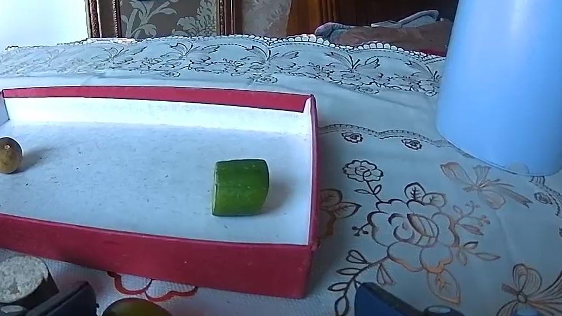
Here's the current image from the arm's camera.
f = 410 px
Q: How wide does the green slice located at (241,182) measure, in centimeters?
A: 3.0 centimeters
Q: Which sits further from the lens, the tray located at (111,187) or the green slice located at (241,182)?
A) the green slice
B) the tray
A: B
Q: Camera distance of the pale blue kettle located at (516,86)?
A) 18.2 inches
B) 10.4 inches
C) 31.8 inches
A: B
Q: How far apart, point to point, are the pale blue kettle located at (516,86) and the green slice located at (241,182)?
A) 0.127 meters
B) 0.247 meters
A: B
